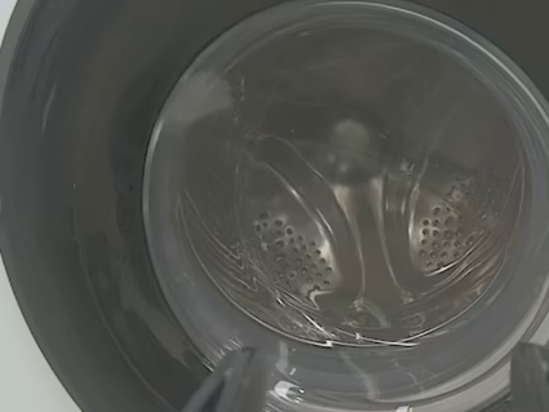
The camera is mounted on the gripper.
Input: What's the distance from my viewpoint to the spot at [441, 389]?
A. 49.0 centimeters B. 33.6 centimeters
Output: A. 49.0 centimeters
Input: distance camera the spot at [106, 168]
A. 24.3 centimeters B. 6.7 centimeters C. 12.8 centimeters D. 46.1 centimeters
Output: D. 46.1 centimeters
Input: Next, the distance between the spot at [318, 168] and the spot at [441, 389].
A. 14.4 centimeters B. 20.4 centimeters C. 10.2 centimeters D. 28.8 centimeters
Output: B. 20.4 centimeters
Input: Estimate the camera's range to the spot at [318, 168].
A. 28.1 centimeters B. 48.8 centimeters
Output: B. 48.8 centimeters
